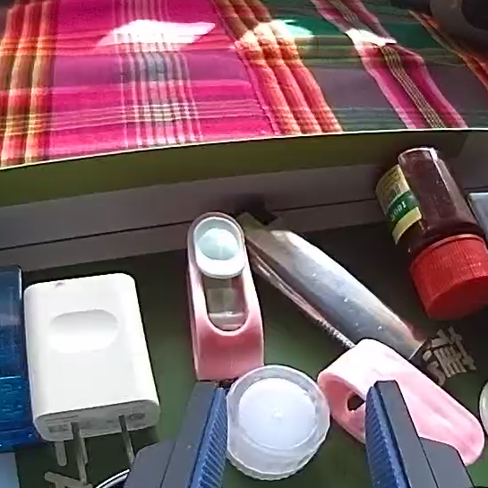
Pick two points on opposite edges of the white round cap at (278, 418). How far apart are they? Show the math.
Real size ≈ 3.0 cm
Opposite edges: (278, 365), (278, 479)
Size in the image = 479 - 365 = 114 px
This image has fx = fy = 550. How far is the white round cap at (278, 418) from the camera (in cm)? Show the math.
Distance = focal length · real size / size in the image = 550 · 3.0 / 114 = 14.5 cm
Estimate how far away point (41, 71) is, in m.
0.231
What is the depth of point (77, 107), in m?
0.222
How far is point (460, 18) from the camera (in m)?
0.328
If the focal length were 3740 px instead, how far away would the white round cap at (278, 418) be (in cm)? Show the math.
Distance = focal length · real size / size in the image = 3740 · 3.0 / 114 = 98.4 cm
